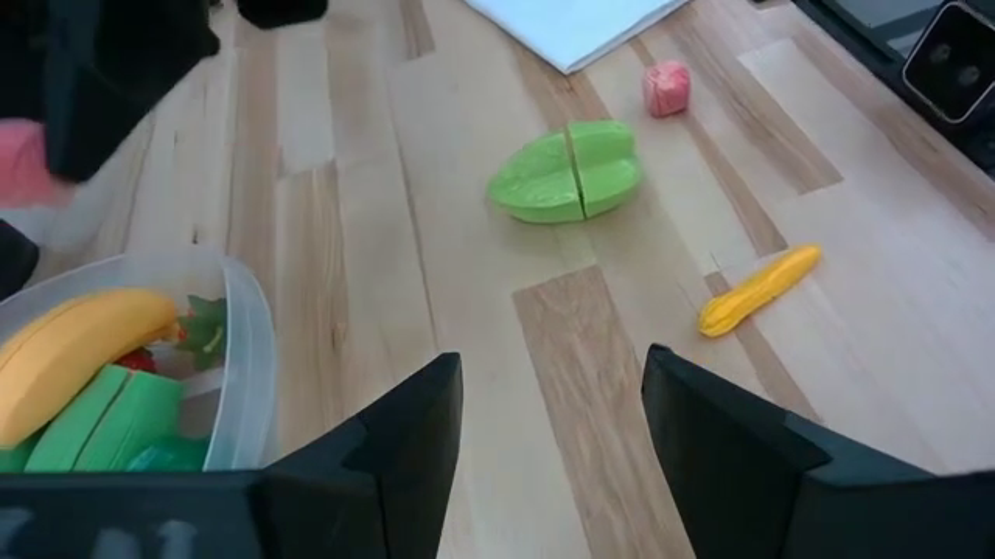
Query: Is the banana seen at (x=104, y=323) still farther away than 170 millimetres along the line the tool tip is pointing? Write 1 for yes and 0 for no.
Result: 0
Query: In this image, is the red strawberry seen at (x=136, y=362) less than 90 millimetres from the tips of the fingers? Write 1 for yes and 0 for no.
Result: 0
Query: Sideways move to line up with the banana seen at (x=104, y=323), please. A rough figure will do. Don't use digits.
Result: One hundred ninety-one millimetres left
